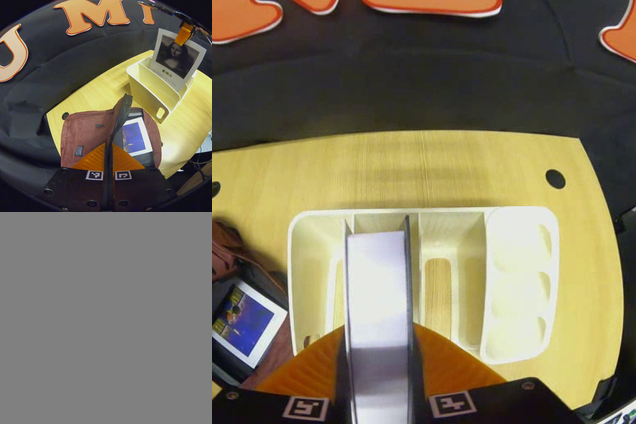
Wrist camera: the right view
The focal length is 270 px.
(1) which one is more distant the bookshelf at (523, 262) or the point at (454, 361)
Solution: the bookshelf at (523, 262)
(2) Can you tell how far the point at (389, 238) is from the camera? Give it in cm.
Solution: 14.4 cm
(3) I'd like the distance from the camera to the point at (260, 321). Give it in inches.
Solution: 13.8 in
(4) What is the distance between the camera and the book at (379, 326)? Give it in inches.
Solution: 4.9 in
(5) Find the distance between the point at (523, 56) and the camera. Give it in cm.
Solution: 30.4 cm
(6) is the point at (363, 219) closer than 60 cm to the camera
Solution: yes
